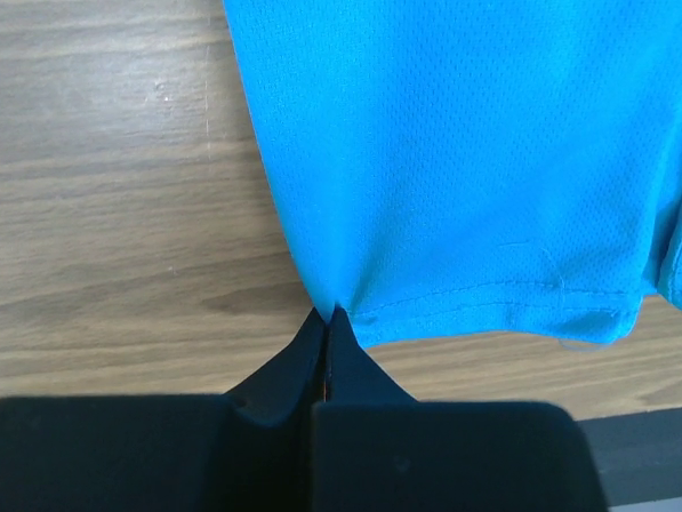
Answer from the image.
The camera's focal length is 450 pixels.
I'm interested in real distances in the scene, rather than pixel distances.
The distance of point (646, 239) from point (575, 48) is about 0.074 metres.
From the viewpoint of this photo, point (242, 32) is 0.099 metres away.
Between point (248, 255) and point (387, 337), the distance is 0.059 metres.
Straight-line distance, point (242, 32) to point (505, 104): 0.068 metres.
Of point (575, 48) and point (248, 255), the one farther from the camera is point (248, 255).
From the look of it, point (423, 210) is 0.135 metres from the camera.
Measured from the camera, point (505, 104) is 0.117 metres away.
